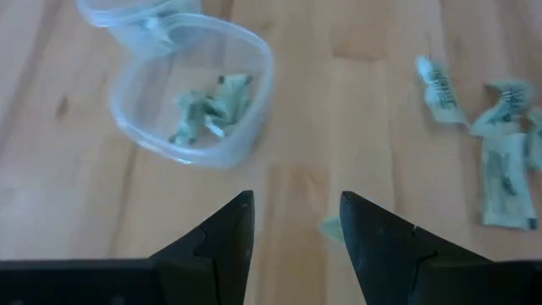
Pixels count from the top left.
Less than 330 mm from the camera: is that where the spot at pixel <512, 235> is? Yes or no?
Yes.
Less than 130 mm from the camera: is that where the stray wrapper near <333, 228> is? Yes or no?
No.
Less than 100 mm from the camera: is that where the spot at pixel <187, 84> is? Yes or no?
No.
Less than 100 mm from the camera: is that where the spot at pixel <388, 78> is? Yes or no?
No.
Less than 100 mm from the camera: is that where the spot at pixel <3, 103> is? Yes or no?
No.
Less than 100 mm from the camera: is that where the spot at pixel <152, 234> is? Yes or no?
No.
